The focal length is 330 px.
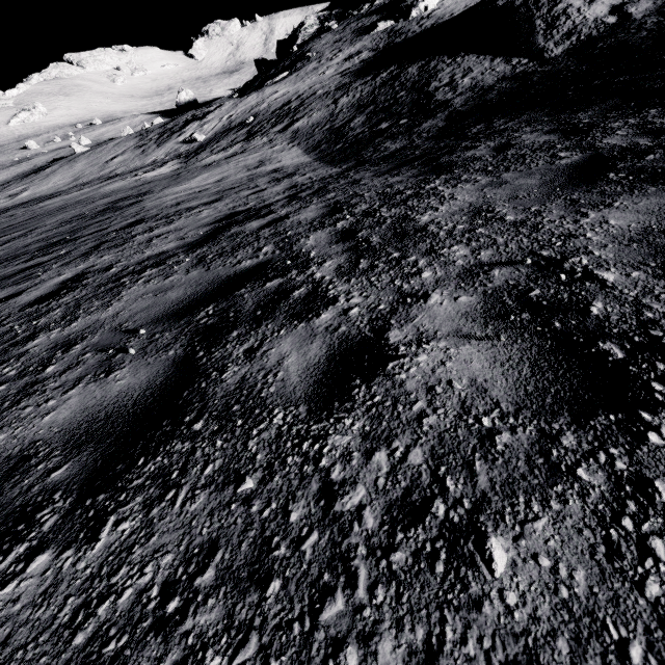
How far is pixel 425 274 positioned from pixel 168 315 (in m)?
2.26

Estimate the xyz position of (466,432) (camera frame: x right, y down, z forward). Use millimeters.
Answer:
(518, 389, 1291)

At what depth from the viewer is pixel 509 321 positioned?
5.89 feet

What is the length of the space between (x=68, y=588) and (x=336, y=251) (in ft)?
9.75

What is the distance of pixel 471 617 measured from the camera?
844mm

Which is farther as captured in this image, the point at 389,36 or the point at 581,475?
the point at 389,36

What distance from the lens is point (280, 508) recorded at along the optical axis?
121cm

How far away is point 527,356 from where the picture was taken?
155 cm

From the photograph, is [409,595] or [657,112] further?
[657,112]

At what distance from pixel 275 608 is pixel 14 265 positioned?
926cm

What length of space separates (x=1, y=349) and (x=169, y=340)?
82.1 inches

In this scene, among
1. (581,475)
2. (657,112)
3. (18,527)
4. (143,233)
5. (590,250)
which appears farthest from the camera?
(143,233)

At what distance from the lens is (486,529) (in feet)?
3.28

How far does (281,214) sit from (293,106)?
70.0 feet

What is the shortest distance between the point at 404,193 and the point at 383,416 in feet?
13.7

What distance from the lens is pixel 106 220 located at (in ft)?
31.5

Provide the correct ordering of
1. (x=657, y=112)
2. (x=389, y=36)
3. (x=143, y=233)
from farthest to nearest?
(x=389, y=36)
(x=143, y=233)
(x=657, y=112)

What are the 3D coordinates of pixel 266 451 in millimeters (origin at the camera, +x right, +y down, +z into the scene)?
(-288, 519, 1450)

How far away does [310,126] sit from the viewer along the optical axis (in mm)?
17641

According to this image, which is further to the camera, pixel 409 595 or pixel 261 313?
pixel 261 313

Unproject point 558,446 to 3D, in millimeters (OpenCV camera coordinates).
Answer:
(788, 397, 1159)

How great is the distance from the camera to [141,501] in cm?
139

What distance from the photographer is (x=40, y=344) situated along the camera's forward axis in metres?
3.14
